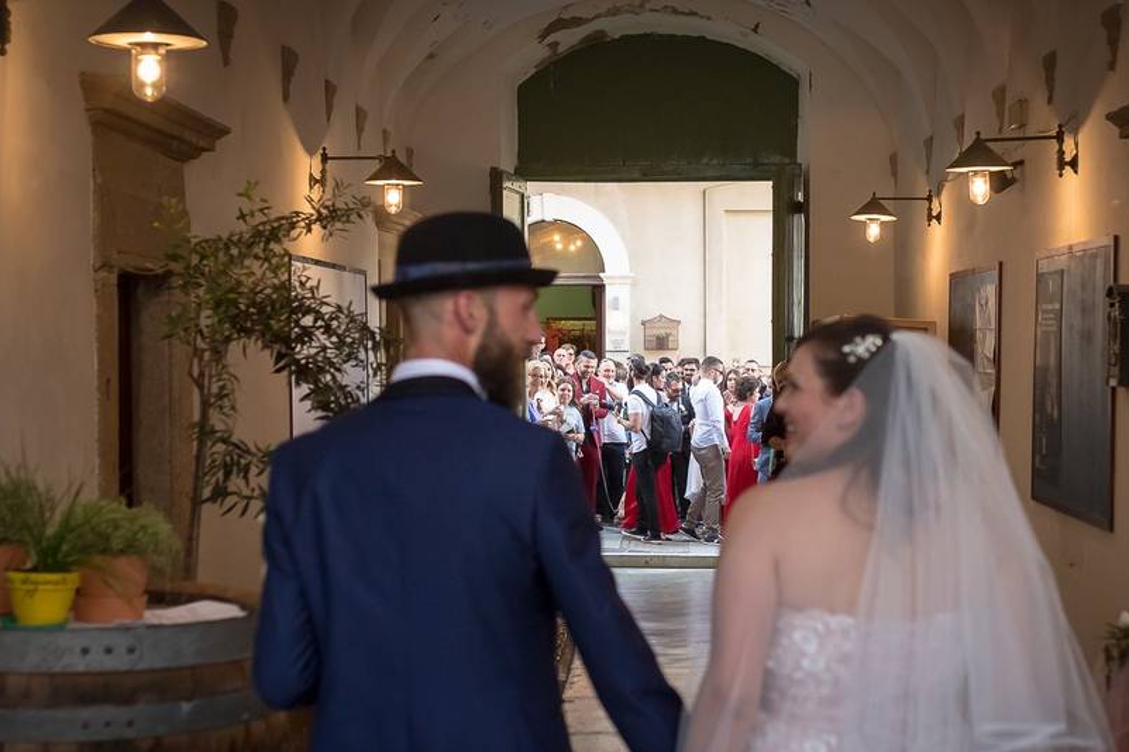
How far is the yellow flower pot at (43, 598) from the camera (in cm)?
350.2
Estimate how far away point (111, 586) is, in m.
3.568
